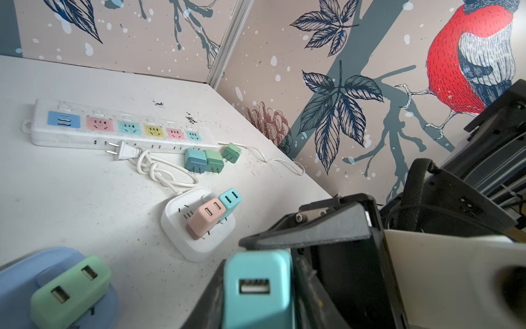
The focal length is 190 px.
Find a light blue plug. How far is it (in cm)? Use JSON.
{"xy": [231, 198], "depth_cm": 29.3}
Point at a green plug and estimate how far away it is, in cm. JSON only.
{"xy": [70, 294], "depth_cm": 13.7}
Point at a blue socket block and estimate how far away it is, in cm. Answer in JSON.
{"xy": [258, 287], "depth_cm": 7.2}
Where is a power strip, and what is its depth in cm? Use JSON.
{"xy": [66, 125], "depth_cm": 28.0}
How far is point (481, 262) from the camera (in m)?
0.083
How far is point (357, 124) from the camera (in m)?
0.641
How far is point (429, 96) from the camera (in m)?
0.538
